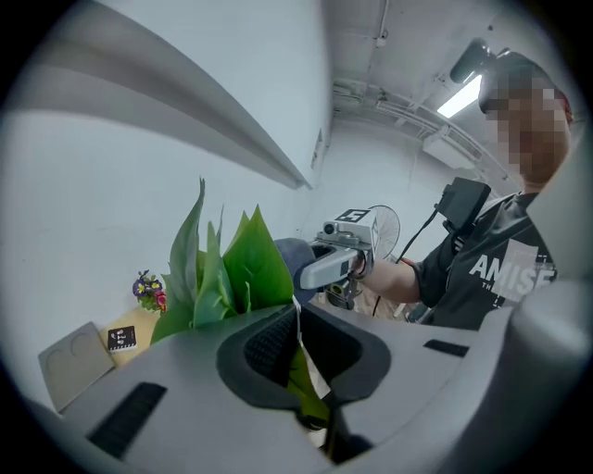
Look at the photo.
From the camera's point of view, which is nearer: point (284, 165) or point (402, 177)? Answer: Point (284, 165).
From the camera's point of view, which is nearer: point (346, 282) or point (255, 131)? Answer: Point (346, 282).
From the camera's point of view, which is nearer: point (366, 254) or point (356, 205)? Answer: Point (366, 254).
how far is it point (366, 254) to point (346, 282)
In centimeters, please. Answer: 6.0 cm.
